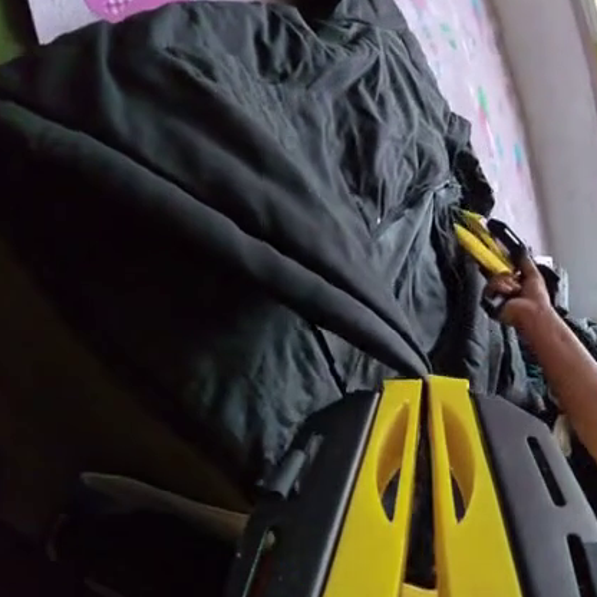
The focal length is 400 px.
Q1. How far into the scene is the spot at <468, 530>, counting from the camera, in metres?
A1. 0.063 metres.

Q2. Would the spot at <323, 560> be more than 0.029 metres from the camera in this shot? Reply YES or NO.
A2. YES.

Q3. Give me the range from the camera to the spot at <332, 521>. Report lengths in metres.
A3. 0.071 metres.

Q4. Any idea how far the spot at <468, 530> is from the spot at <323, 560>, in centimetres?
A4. 2.9 centimetres.

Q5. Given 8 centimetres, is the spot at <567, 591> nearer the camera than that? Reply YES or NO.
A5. YES.

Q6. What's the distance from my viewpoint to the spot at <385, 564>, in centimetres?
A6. 6.1 centimetres.

